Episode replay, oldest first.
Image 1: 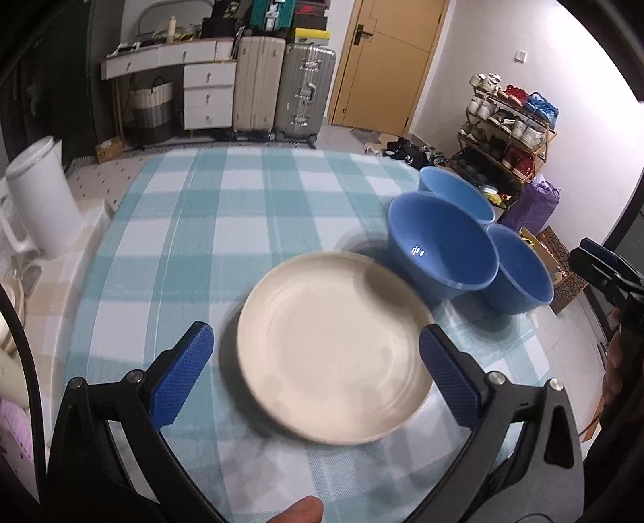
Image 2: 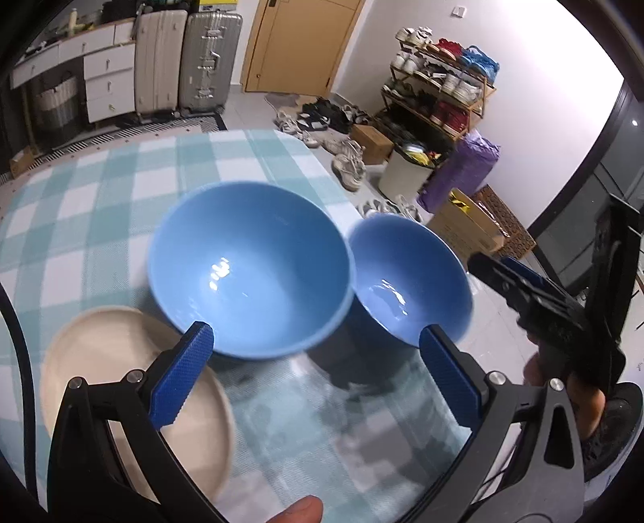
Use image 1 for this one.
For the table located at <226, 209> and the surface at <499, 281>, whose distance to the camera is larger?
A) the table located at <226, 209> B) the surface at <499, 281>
A

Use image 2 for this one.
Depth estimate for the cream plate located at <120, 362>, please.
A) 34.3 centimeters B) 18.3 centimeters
B

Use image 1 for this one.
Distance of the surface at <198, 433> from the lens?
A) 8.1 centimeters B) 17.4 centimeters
B

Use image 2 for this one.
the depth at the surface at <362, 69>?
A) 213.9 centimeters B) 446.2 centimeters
A

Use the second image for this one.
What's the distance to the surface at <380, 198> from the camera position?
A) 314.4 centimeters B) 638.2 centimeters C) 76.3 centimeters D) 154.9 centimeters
D

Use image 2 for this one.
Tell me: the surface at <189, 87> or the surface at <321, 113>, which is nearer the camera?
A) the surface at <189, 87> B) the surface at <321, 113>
A

